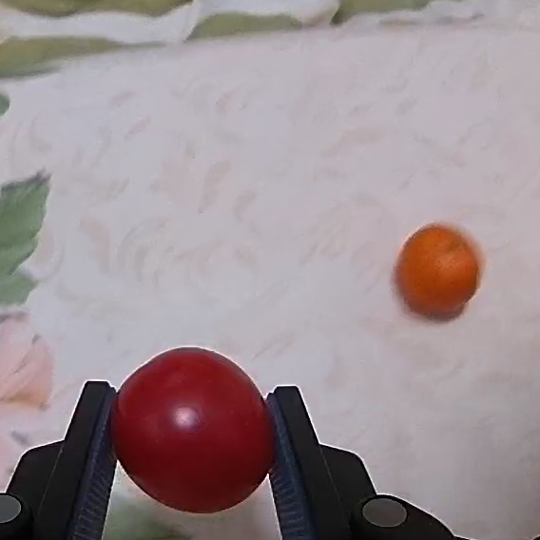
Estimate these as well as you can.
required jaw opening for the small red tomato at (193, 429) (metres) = 0.029
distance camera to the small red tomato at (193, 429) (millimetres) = 101
